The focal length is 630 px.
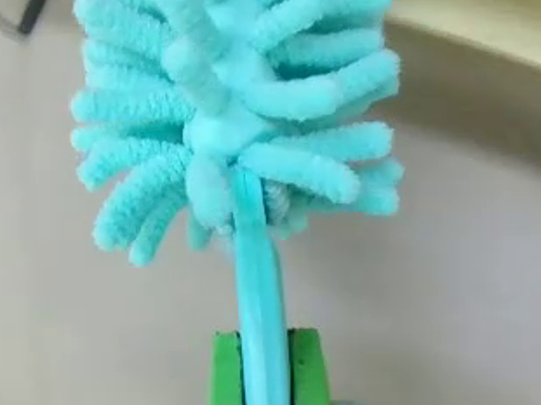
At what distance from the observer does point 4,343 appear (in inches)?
14.58

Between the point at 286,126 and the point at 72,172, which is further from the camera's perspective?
the point at 72,172

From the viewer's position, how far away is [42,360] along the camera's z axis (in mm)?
364

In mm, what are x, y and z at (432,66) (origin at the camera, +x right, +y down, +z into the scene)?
(93, -76, 349)

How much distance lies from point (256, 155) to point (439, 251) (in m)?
0.22

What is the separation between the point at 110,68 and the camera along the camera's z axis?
0.14 meters

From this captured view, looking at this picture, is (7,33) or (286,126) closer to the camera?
(286,126)

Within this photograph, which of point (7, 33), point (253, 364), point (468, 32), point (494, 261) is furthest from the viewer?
point (7, 33)

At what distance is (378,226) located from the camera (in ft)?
1.11

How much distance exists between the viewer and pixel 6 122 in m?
0.40

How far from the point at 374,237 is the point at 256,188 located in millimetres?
212

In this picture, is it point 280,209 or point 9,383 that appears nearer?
point 280,209

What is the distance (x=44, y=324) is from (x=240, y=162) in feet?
0.91

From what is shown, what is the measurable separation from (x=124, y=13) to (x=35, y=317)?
27.8 cm

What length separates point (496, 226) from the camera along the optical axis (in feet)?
1.07

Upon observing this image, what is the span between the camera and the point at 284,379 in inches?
4.79

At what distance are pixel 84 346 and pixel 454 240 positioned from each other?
221 millimetres

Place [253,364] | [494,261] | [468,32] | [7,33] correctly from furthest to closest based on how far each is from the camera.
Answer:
[7,33]
[494,261]
[468,32]
[253,364]

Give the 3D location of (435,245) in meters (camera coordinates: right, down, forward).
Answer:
(0.089, 0.023, 0.332)

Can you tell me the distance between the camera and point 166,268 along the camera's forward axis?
0.36 m

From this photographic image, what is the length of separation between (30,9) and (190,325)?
24.4 centimetres

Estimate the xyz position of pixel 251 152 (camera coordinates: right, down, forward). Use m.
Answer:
(-0.004, -0.011, 0.136)

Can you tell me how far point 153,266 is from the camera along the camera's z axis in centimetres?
35.9
